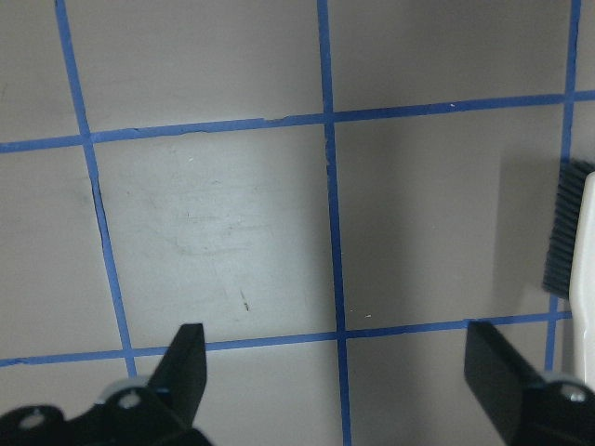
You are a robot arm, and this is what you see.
- Is the brush still farther away than 10 centimetres along the line the tool tip is pointing? (Y/N)
- Y
- Left/right offset of the brush with respect to the end effector, in centimetres?
- Close to 27.1 centimetres right.
